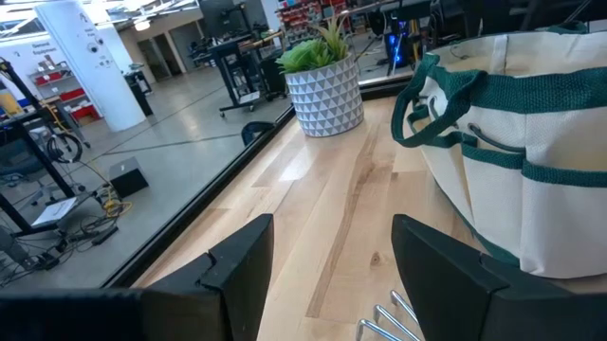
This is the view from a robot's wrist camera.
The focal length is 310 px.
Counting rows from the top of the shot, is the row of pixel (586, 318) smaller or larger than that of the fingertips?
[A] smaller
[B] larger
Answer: [B]
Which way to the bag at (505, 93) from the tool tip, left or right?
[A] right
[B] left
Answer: [A]
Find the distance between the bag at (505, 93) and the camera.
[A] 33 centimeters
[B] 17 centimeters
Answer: [B]
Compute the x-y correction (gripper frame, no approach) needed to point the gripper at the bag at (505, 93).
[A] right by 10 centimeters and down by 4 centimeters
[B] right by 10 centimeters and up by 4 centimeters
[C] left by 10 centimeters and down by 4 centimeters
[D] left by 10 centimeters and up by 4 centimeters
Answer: [B]
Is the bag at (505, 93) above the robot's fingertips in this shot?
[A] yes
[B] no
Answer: [A]
